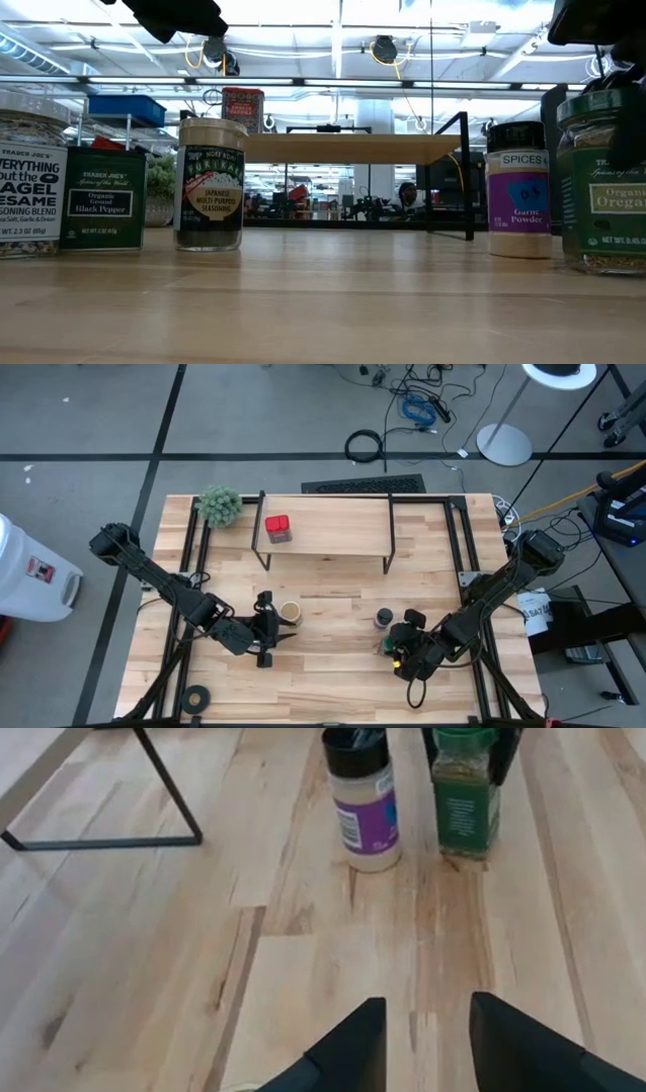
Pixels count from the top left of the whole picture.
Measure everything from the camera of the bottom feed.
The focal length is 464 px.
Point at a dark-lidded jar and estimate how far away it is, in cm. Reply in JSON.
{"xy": [359, 795], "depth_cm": 32.6}
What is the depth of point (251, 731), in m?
0.554
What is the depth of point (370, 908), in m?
0.362
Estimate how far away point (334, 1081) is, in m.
0.066
